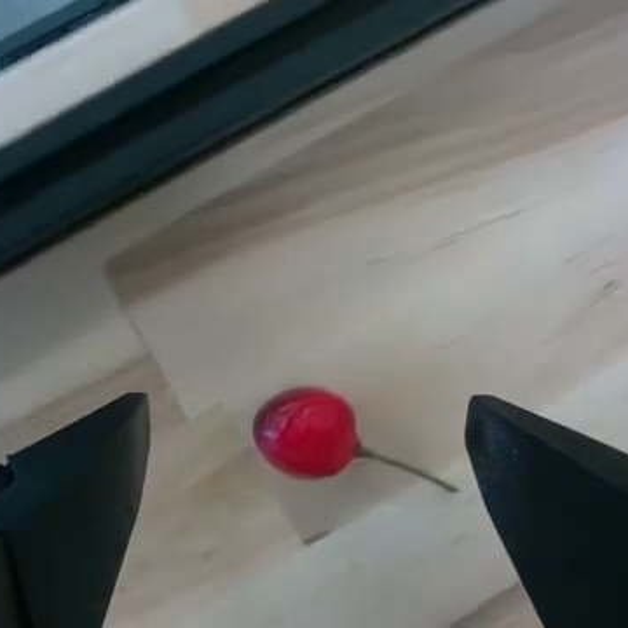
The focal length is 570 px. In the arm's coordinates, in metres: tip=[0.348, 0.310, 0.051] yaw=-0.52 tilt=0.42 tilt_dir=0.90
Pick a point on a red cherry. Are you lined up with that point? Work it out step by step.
Red cherry: at (306, 433)
Spot straight below the gripper: (300, 410)
Error right in the image ~ 0.002 m
Error up in the image ~ -0.005 m
Image right, in the arm's axes = (cos(yaw), sin(yaw)) = (cos(-0.52), sin(-0.52)) = (0.868, -0.497)
Image up, in the arm's axes = (-sin(yaw), cos(yaw)) = (0.497, 0.868)
Move = error right * image right + error up * image up = 0.002 * (0.868, -0.497) + (-0.005) * (0.497, 0.868) = (-0.001, -0.005) m
Goal = tip + move = (0.348, 0.310) + (-0.001, -0.005) = (0.347, 0.305) m
Length of the move = sqrt((-0.001)**2 + (-0.005)**2) = 0.005 m
Lined up (within 0.02 m)? 0.005 < 0.02, so yes
